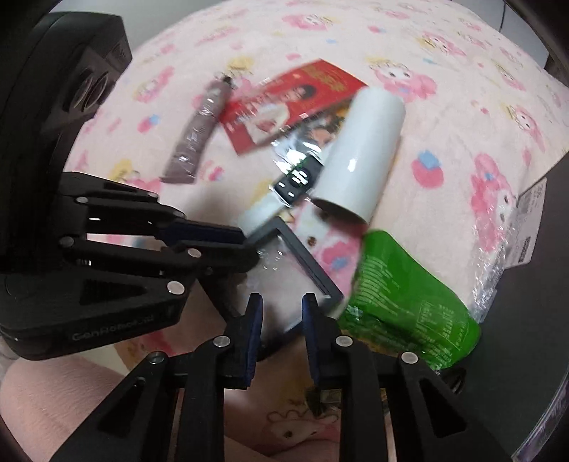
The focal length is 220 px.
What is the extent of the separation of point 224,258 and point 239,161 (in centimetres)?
9.1

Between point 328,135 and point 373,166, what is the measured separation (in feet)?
0.199

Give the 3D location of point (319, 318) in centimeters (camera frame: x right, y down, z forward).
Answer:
(1.7, 3.5, 9.5)

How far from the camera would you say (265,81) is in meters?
0.188

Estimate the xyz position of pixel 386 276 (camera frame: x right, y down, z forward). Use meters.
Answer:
(0.058, 0.019, 0.111)

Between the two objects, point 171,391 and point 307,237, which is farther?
point 307,237

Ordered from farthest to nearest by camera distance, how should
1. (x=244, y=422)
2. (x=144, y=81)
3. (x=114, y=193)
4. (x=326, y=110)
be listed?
(x=144, y=81) > (x=326, y=110) > (x=244, y=422) > (x=114, y=193)

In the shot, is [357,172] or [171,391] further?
[357,172]

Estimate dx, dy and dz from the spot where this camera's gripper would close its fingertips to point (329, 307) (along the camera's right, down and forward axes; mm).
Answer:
(29, 4, 2)

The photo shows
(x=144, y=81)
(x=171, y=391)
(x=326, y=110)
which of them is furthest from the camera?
(x=144, y=81)

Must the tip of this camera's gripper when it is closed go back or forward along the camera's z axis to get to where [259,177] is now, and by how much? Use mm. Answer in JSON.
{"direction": "forward", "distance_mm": 33}

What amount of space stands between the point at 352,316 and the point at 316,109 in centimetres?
15.9

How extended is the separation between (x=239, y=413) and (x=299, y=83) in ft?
0.958

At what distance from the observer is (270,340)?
13.3 cm

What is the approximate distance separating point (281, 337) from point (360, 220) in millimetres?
93

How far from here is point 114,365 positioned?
14.3 centimetres

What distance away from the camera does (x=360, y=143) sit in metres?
0.121

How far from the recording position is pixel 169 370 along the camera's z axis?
6.3cm

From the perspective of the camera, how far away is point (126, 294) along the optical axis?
6.3cm

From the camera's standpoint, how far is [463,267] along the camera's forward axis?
112mm

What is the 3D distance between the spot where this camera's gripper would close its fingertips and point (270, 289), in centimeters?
1.6

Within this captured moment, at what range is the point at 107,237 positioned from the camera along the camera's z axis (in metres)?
0.179

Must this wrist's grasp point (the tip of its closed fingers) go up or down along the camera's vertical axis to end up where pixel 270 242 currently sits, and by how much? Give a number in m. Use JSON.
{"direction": "up", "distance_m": 0.036}

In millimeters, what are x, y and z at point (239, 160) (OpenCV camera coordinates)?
(-35, -68, 170)

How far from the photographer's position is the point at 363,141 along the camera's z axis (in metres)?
0.121

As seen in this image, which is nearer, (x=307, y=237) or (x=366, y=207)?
(x=366, y=207)

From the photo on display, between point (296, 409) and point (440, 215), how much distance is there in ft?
0.554
